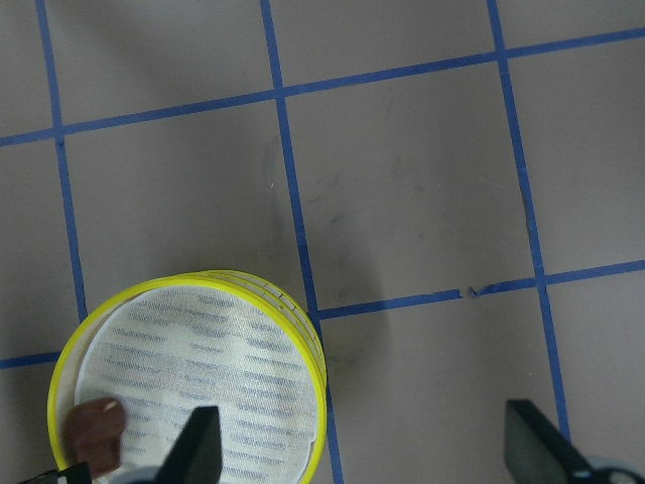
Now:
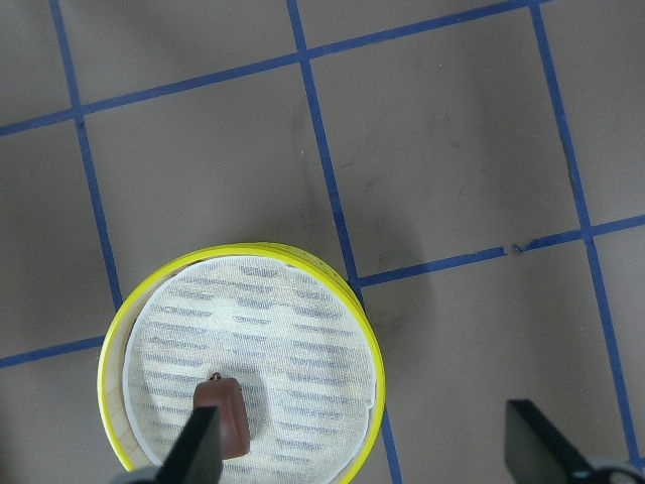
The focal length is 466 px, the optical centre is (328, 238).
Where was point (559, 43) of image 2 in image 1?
[524, 98]
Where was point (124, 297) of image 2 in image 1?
[86, 316]
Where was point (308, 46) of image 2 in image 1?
[285, 84]
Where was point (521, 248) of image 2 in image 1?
[476, 292]
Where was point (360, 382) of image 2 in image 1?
[305, 415]
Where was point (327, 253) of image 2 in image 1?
[289, 285]
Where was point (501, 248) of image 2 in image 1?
[457, 291]
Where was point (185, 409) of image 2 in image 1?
[135, 430]
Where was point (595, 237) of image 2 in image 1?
[548, 286]
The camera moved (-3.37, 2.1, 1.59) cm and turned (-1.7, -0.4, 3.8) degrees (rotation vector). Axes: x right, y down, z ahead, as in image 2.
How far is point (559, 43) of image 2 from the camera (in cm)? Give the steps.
Match in image 1: (524, 98)
Lens distortion: small
Corrected for the turn = (524, 98) rotated by (1.7, 0.4, -3.8) degrees = (519, 69)
Parallax in x = 519 − 559 = -40 px
Pixels from centre = 519 − 328 = 191 px
Depth = (focal length × move right − pixels from centre × move ahead) / parallax = (466 × (-3.37) − 191 × 1.59) / (-40) = (-1570.42 − 303.69) / (-40) = -1874.11 / (-40) = 46.9 cm
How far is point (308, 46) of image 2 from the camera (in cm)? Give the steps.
Match in image 1: (285, 84)
Lens distortion: small
Corrected for the turn = (285, 84) rotated by (1.7, 0.4, -3.8) degrees = (277, 72)
Parallax in x = 277 − 308 = -31 px
Pixels from centre = 277 − 328 = -51 px
Depth = (focal length × move right − pixels from centre × move ahead) / parallax = (466 × (-3.37) − (-51) × 1.59) / (-31) = (-1570.42 − (-81.09)) / (-31) = -1489.33 / (-31) = 48.0 cm
